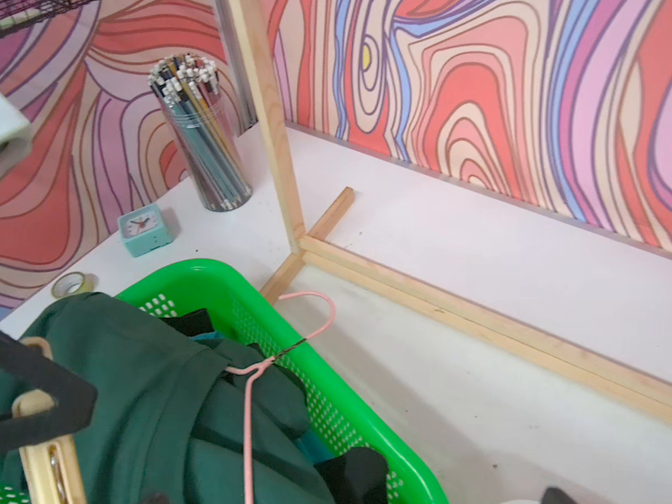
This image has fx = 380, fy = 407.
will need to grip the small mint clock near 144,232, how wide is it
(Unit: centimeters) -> Something like 6.3cm.
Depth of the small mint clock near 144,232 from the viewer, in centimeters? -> The small mint clock near 144,232 sits about 53.6cm away.
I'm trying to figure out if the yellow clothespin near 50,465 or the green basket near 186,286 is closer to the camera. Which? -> The yellow clothespin is closest.
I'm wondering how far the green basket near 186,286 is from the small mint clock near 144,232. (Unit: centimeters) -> I'd say 18.3cm.
